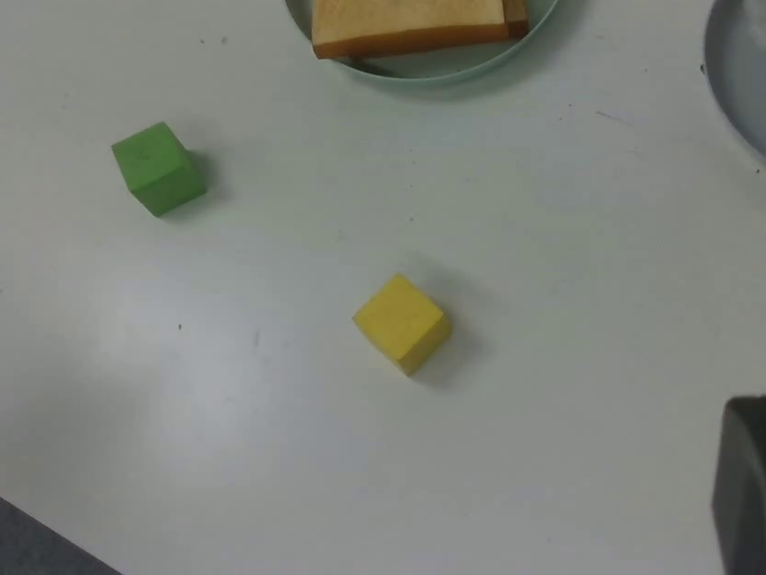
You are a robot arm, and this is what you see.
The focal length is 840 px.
<question>Is it wrong to say the green cube seen at column 162, row 179 isn't to the right of the yellow cube seen at column 400, row 319?
a. yes
b. no</question>
<answer>b.</answer>
<question>Seen from the camera, does reaching the green cube seen at column 162, row 179 from its left put the hand between the yellow cube seen at column 400, row 319 and the green cube seen at column 162, row 179?
a. yes
b. no</question>
<answer>b.</answer>
<question>Suppose the image is mirrored top-to-bottom; is the yellow cube seen at column 400, row 319 then positioned lower in it than the green cube seen at column 162, row 179?
a. yes
b. no</question>
<answer>b.</answer>
